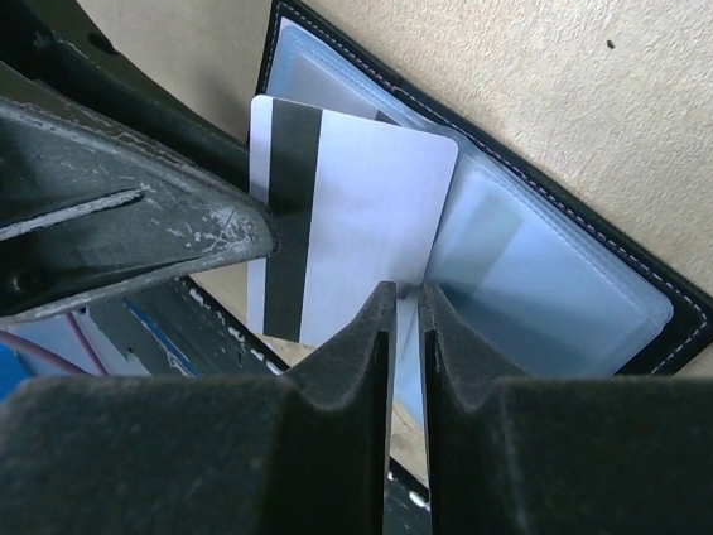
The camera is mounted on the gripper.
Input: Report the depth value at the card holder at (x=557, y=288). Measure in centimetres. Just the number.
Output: 13.0
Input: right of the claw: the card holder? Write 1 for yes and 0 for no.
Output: 1
